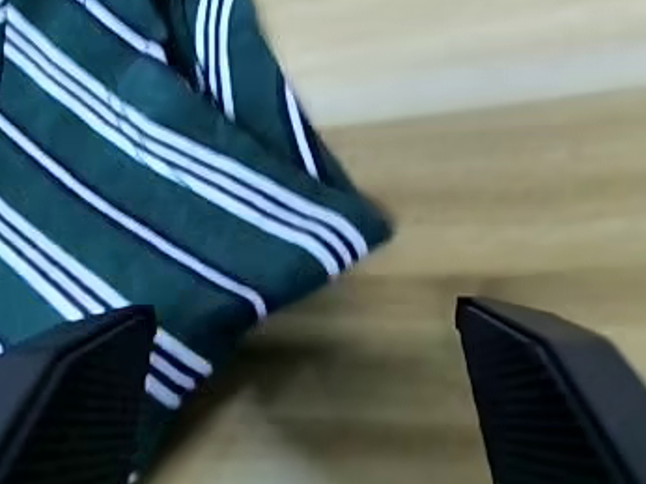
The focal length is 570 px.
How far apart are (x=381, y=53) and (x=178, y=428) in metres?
0.10

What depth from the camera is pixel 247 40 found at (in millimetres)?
141

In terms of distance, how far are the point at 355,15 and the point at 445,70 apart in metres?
0.03

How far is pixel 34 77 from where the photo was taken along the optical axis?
0.15 meters

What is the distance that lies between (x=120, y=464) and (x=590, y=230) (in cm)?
9.5

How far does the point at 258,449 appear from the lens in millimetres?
117

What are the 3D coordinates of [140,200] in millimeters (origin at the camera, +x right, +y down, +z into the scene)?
(-42, -10, 133)

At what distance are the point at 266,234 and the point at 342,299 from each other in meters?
0.02

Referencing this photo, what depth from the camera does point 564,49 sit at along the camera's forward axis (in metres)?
0.12

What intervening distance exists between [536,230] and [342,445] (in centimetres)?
5.8

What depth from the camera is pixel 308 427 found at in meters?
0.12

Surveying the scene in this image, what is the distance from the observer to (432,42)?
0.13 metres

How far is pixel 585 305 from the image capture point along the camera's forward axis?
0.358ft

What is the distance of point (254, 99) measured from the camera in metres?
0.14

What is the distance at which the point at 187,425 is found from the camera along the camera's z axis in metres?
0.12

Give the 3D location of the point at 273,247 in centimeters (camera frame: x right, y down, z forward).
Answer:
(-1.1, 0.1, 12.1)

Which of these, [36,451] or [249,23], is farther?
[249,23]

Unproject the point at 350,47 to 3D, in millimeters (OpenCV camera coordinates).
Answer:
(6, -47, 136)

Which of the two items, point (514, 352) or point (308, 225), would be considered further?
point (308, 225)

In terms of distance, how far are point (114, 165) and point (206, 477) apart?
75 millimetres
